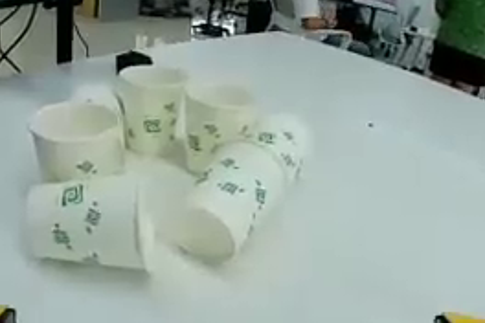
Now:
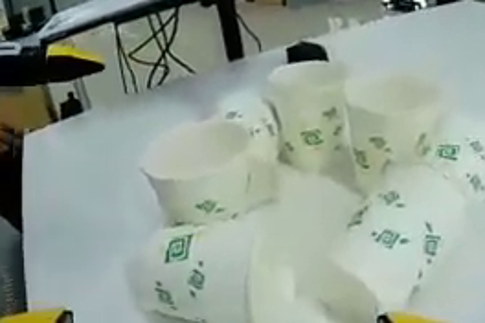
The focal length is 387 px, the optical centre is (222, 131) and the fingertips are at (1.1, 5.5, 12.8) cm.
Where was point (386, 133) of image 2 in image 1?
[217, 122]
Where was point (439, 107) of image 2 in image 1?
[261, 106]
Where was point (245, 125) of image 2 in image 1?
[108, 108]
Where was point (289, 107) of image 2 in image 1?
[135, 100]
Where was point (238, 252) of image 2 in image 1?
[124, 197]
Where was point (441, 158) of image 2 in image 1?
[262, 142]
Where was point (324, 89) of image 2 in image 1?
[168, 86]
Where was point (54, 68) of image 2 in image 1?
out of view
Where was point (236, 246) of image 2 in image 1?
[122, 193]
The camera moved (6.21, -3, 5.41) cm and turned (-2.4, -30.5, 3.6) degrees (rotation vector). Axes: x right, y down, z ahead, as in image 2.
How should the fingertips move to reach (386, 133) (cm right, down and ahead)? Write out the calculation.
Match in image 1: (217, 122)
Lens distortion: too large to triangulate
Depth ≈ 25.8 cm
Right of the camera ≈ 11.7 cm
Down from the camera ≈ 0.1 cm
Offset = (right, down, depth) - fingertips = (11.7, 0.1, 25.8) - (1.1, 5.5, 12.8) = (10.6, -5.4, 13.0) cm
If I closed now, would that point be between the fingertips? no
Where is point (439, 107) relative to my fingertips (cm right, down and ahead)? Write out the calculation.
Match in image 1: (261, 106)
Lens distortion: too large to triangulate
Depth ≈ 25.3 cm
Right of the camera ≈ 16.1 cm
Down from the camera ≈ -1.8 cm
Offset = (right, down, depth) - fingertips = (16.1, -1.8, 25.3) - (1.1, 5.5, 12.8) = (15.0, -7.3, 12.5) cm
If I closed now, would that point be between the fingertips? no
